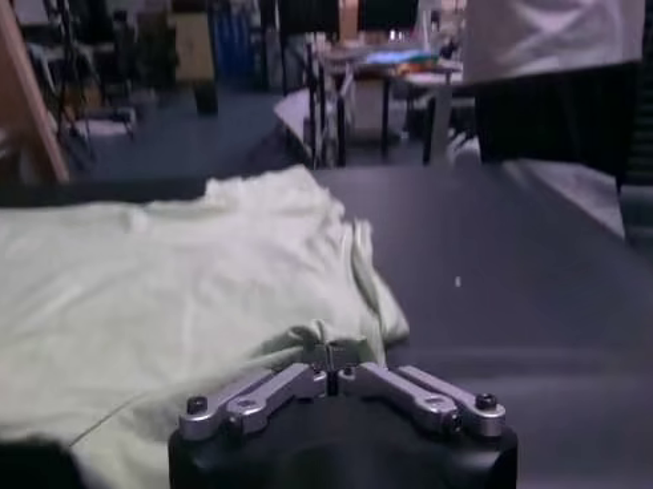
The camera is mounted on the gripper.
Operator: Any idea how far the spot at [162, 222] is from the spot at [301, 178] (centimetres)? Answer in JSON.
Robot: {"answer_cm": 22.4}
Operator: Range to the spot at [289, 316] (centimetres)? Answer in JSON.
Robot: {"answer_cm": 36.1}
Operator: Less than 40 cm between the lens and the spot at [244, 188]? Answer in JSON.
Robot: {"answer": false}
